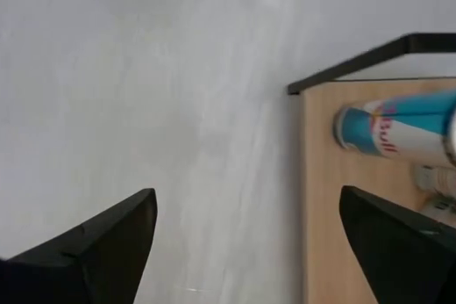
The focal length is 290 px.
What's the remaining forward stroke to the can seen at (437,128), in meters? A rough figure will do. 0.07
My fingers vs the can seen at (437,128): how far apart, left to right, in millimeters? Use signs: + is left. -122
